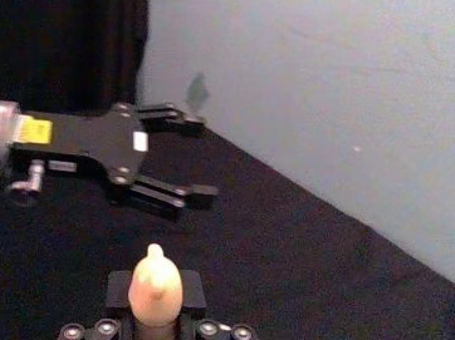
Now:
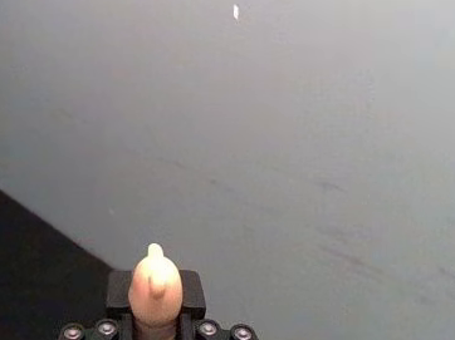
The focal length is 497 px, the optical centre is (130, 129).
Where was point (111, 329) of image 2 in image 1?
on the gripper
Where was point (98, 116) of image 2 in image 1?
[346, 30]
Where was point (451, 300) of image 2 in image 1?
out of view
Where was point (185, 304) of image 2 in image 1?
on the gripper
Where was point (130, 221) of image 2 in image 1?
[384, 161]
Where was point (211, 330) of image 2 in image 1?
on the gripper
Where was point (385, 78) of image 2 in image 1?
out of view
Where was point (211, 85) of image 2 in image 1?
out of view
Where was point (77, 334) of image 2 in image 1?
on the gripper
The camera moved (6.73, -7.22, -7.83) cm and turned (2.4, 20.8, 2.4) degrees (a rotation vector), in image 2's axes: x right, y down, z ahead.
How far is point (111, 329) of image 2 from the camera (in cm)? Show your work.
In image 1: it moves with the camera, so can't triangulate
Estimated depth ≈ 13.2 cm
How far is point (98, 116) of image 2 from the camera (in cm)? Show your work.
In image 1: (346, 30)
Lens distortion: small
Without the rotation = (346, 30) rotated by (-2.4, -20.8, -2.4) degrees = (149, 54)
Disparity in y = 54 − 116 = -62 px
Pixels from centre = 54 − 129 = -75 px
Depth = (focal length × move down − pixels from centre × move ahead) ÷ disparity = (497 × (-7.22) − (-75) × (-7.83)) ÷ (-62) = (-3588.34 − 587.25) ÷ (-62) = -4175.59 ÷ (-62) = 67.3 cm
